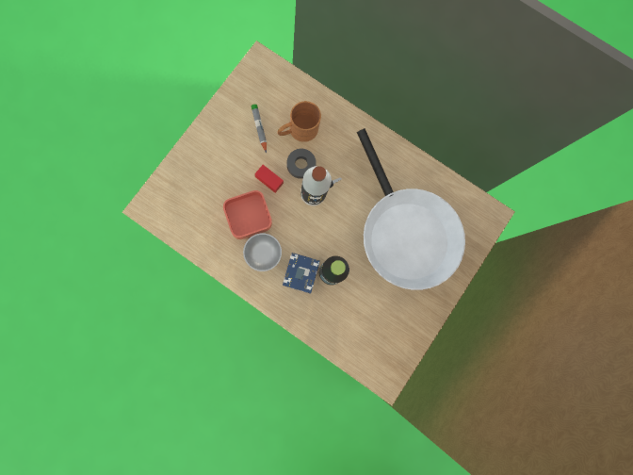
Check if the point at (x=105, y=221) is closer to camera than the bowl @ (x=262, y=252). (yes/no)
no
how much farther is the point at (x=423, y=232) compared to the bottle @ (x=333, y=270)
roughly 16.1 cm
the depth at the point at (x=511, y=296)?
roughly 109.8 cm
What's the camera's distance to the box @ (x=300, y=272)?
roughly 107.8 cm
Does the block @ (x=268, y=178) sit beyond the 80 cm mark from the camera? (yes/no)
yes
